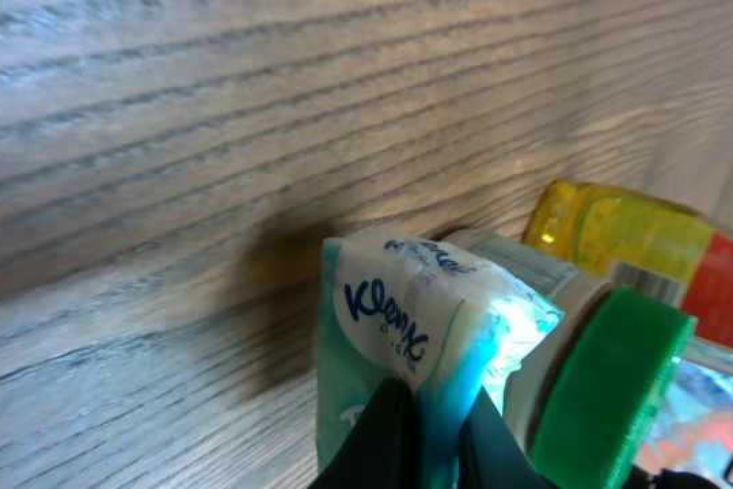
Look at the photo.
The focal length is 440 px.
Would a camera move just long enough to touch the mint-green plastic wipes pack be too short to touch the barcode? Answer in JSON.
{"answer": "yes"}
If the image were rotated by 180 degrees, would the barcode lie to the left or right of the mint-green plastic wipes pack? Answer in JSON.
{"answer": "left"}
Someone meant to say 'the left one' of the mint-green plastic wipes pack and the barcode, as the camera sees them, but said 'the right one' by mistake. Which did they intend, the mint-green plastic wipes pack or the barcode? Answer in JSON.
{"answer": "the mint-green plastic wipes pack"}
